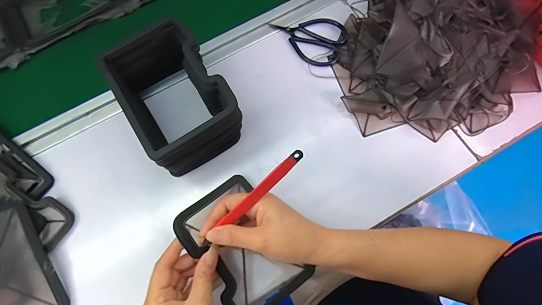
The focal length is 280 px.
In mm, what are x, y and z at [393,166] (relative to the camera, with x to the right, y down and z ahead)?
(158, 18, 364)

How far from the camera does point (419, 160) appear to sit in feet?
1.197

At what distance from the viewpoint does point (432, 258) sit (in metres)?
0.279

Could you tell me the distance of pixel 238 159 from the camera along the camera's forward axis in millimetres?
367

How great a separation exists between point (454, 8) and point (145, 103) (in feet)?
1.380

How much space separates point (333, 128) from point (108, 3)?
15.81 inches

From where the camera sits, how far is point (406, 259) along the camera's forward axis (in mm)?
282

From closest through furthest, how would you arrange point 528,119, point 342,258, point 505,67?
point 342,258 → point 505,67 → point 528,119

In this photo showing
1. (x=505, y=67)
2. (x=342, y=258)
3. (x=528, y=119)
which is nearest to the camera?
(x=342, y=258)

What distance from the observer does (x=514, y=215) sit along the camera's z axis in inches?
41.07

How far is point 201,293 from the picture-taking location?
265mm

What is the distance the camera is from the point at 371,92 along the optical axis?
379mm

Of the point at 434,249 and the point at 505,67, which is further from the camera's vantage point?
the point at 505,67

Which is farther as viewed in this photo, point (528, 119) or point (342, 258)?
point (528, 119)

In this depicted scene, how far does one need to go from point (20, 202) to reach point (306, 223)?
344 millimetres

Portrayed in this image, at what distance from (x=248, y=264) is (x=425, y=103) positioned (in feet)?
0.962

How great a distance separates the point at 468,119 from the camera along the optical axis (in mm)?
365

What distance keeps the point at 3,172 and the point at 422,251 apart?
1.656 ft

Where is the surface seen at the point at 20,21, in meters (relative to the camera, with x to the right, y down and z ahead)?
(-0.393, -0.206, 0.445)

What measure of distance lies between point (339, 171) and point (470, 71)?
0.652 feet

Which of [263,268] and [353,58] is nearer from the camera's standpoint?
[263,268]

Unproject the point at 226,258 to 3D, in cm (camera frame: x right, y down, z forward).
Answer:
(-4.9, 11.9, 31.7)

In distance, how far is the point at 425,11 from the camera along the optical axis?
14.19 inches
